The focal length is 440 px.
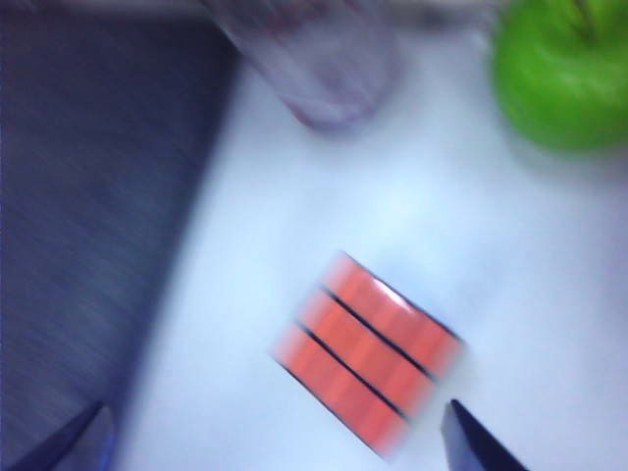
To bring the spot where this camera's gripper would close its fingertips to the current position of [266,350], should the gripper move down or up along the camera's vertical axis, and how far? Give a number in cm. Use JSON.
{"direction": "down", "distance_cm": 3.3}

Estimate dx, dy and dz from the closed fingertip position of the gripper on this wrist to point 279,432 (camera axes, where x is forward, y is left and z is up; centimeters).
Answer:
(15.8, 1.4, -7.5)

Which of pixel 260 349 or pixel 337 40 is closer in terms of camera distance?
pixel 337 40

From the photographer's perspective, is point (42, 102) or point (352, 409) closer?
point (352, 409)

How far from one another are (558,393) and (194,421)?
0.663ft

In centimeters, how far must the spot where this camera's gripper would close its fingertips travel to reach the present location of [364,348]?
10.0

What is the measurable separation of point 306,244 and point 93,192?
15.7cm

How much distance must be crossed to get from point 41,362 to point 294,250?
0.182 meters

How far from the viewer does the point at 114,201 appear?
0.997 feet

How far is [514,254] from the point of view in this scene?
23.5 centimetres

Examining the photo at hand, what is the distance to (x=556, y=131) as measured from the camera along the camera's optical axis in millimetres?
205

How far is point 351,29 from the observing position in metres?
0.215

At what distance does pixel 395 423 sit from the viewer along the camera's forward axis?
183 millimetres

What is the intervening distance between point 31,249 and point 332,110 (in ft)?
0.764

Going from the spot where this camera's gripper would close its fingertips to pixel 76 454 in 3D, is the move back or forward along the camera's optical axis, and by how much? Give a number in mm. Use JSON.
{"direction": "back", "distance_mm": 18}

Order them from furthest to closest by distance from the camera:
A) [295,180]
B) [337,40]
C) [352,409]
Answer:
[295,180] > [337,40] > [352,409]

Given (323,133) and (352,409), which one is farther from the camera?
(323,133)

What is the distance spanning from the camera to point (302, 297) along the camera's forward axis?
0.268m

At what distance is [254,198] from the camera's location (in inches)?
11.58

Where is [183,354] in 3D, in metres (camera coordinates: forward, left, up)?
(0.285, 0.087, -0.077)

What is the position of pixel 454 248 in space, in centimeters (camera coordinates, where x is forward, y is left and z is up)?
(24.5, -7.4, -0.8)

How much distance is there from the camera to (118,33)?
335 mm

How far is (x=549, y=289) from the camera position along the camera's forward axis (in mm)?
226

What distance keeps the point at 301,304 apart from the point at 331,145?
102 millimetres

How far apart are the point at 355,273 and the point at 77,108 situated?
0.261 meters

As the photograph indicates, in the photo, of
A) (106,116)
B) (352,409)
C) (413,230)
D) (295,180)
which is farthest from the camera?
(106,116)

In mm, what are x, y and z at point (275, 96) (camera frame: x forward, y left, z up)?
(306, 30, 94)
